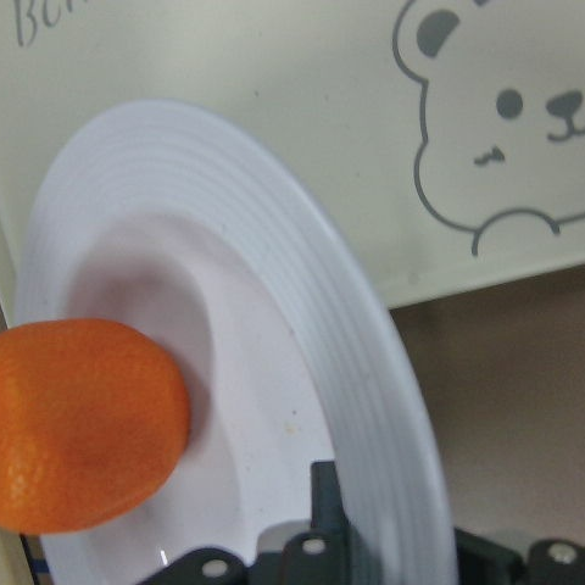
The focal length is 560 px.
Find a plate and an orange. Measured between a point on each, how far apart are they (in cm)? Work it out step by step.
Plate: at (172, 230), depth ≈ 16.2 cm
Orange: at (72, 408), depth ≈ 17.3 cm
Gap in the image plane ≈ 6.3 cm
Depth gap = 17.3 − 16.2 = 1.1 cm
Straight-line distance = √(gap in the image plane² + depth gap²) = √(6.3² + 1.1²) = 6.4 cm
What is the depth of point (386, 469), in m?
0.117
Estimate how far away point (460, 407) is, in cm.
23.0
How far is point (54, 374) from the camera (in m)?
0.175
